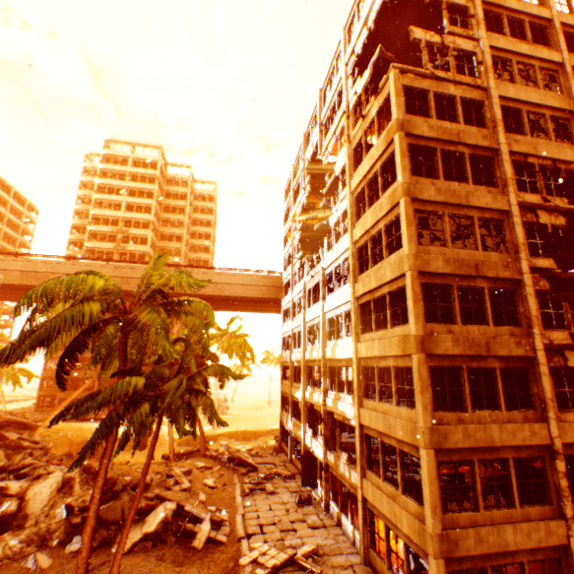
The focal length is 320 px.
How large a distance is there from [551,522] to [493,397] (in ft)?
40.8

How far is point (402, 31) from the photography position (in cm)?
1807

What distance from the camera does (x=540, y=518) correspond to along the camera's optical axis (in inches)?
413

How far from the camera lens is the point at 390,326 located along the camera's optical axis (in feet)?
42.4

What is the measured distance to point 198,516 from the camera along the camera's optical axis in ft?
52.7

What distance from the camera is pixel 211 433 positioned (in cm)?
3936

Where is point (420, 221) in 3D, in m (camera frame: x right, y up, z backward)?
(6.35, 3.12, -14.91)

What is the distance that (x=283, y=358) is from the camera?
33.8 m

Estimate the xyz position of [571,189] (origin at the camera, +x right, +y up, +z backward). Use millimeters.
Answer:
(16366, 5601, -18066)

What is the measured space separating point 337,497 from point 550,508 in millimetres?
10995

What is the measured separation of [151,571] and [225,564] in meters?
3.01

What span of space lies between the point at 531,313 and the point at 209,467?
23.1 m

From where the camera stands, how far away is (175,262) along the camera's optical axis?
60258mm

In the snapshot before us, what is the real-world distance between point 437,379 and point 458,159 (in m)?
14.2

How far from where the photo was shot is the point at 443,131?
1357cm

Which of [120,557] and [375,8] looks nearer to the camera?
[120,557]

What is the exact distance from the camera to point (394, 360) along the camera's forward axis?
12433 millimetres

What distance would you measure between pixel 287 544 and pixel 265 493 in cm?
621

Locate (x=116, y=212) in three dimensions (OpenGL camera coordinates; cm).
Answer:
(-2980, 1310, -5523)

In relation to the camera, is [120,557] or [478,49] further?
[478,49]

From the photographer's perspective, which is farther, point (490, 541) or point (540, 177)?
point (540, 177)

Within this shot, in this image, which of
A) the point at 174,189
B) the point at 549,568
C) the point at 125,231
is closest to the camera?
the point at 549,568

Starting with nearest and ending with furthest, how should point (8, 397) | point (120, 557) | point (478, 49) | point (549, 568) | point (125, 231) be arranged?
point (120, 557) < point (549, 568) < point (478, 49) < point (125, 231) < point (8, 397)
